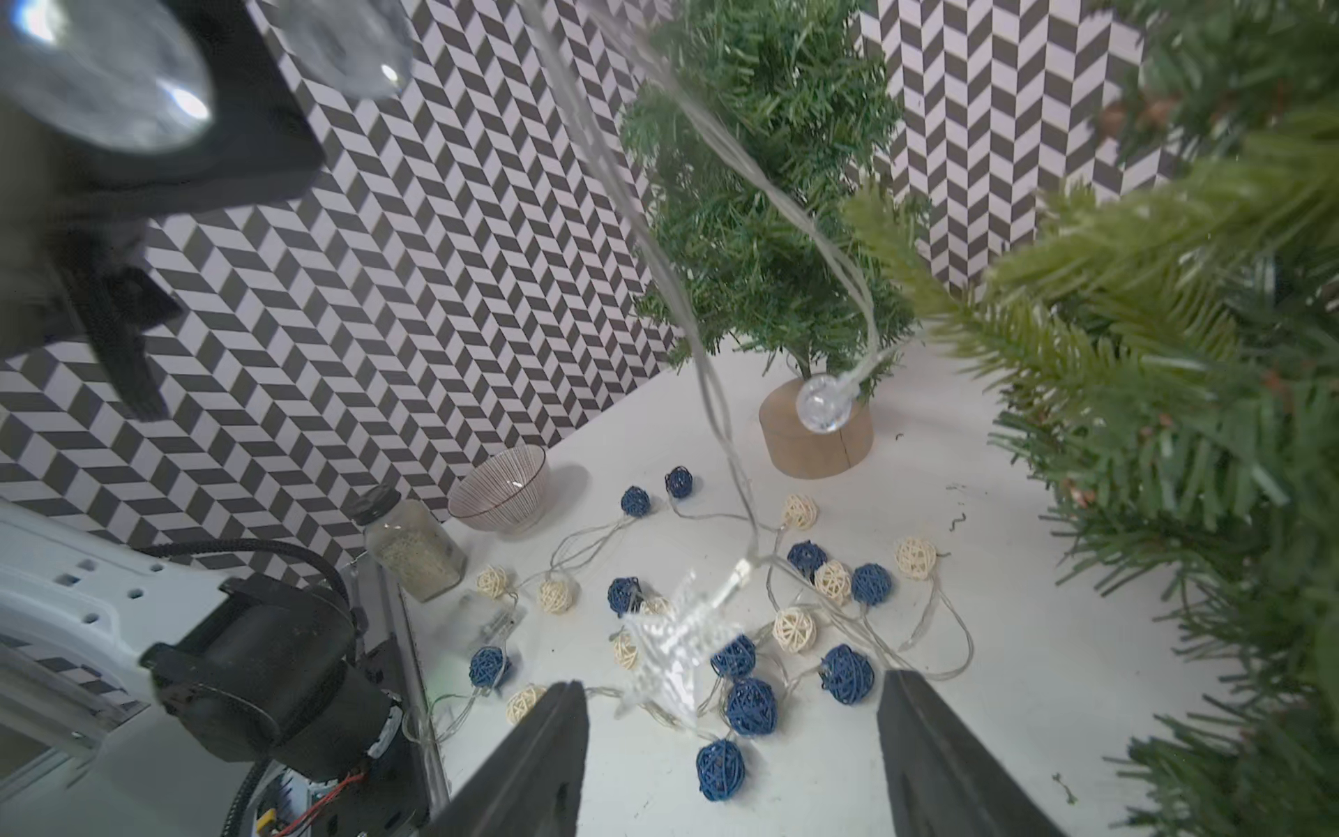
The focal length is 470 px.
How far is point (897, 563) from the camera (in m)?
0.339
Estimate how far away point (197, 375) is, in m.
0.487
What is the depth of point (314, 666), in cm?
29.3
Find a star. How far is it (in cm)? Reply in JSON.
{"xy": [677, 637], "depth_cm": 35.4}
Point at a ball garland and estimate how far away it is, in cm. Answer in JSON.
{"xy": [747, 706], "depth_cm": 28.8}
